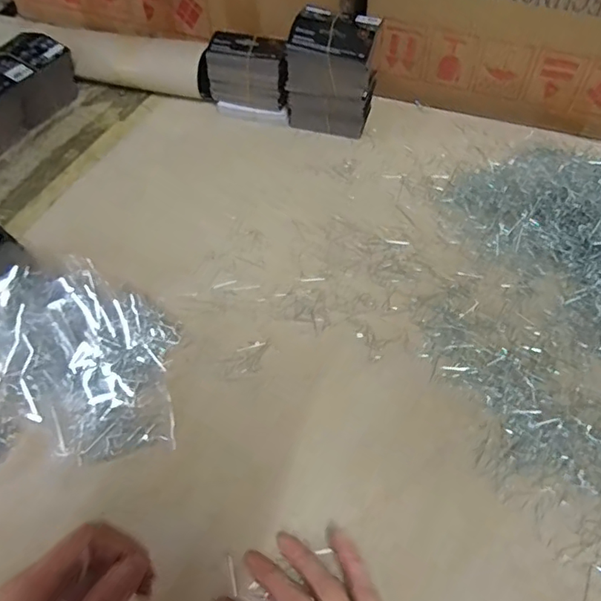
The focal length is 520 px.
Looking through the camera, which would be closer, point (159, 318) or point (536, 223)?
point (159, 318)

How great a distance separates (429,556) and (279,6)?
716mm

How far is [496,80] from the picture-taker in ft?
2.362

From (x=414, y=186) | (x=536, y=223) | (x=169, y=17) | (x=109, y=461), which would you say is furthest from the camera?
(x=169, y=17)

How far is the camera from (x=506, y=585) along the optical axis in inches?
13.92

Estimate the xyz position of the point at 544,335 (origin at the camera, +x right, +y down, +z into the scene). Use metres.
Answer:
(0.245, 0.035, 0.498)

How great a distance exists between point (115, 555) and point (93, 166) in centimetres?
51.8

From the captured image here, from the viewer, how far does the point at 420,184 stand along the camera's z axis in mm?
645

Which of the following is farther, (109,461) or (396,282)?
(396,282)

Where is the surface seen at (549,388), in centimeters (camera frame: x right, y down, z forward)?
(23.1, 8.2, 45.9)

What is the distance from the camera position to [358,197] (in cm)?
62.7

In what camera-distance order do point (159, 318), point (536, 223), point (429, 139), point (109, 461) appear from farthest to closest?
point (429, 139) > point (536, 223) > point (159, 318) > point (109, 461)

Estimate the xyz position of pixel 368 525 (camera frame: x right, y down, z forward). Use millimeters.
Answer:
(53, 170, 382)

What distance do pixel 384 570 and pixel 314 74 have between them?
1.788 feet

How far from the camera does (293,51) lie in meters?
0.624

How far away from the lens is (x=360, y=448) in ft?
1.373

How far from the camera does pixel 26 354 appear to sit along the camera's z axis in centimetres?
45.6

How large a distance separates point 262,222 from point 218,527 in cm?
33.6

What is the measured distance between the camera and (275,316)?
0.513m

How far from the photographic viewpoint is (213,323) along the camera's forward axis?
505mm

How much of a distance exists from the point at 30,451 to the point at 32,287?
0.144m

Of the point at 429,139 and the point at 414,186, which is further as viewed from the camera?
the point at 429,139

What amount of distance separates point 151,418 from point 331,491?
16.0 cm
